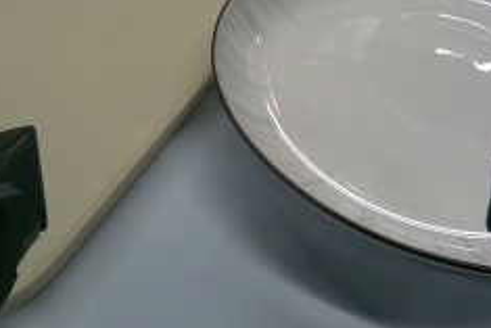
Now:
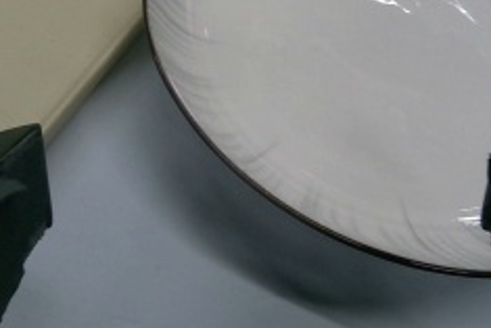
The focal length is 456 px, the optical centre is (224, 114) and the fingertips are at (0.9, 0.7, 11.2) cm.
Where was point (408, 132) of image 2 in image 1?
[463, 159]
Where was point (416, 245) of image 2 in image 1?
[470, 255]
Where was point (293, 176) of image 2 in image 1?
[350, 197]
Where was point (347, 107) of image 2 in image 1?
[401, 139]
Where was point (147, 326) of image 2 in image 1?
out of view
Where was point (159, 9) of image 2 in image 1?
[225, 62]
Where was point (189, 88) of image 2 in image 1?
[253, 126]
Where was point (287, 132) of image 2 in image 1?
[344, 162]
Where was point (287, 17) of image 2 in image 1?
[340, 67]
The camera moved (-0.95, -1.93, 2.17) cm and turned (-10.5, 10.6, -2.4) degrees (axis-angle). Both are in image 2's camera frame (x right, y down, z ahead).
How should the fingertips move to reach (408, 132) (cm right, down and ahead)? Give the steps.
In image 1: (463, 159)
Lens distortion: small
With the camera's turn undone = (463, 159) rotated by (10.5, -10.6, 2.4) degrees = (363, 82)
Shift in y = 82 − 132 = -50 px
Pixels from centre = 82 − 114 = -32 px
Depth = (focal length × move down − pixels from centre × move ahead) / shift = (456 × (-1.93) − (-32) × 2.17) / (-50) = (-880.08 − (-69.44)) / (-50) = -810.64 / (-50) = 16.2 cm
Right of the camera = (x − centre x) × depth / focal length = (408 − 224) × 16.2 / 456 = 6.5 cm
Down from the camera = (y − centre y) × depth / focal length = (132 − 114) × 16.2 / 456 = 0.6 cm
Offset = (right, down, depth) − fingertips = (6.5, 0.6, 16.2) − (0.9, 0.7, 11.2) = (5.6, -0.1, 5.0) cm
Between the fingers? no
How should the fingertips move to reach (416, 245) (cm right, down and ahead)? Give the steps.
In image 1: (470, 255)
Lens distortion: small
With the camera's turn undone = (470, 255) rotated by (10.5, -10.6, 2.4) degrees = (359, 168)
Shift in y = 168 − 245 = -77 px
Pixels from centre = 168 − 114 = 54 px
Depth = (focal length × move down − pixels from centre × move ahead) / shift = (456 × (-1.93) − 54 × 2.17) / (-77) = (-880.08 − 117.18) / (-77) = -997.26 / (-77) = 13.0 cm
Right of the camera = (x − centre x) × depth / focal length = (416 − 224) × 13.0 / 456 = 5.5 cm
Down from the camera = (y − centre y) × depth / focal length = (245 − 114) × 13.0 / 456 = 3.7 cm
Offset = (right, down, depth) − fingertips = (5.5, 3.7, 13.0) − (0.9, 0.7, 11.2) = (4.6, 3.0, 1.8) cm
Between the fingers? no
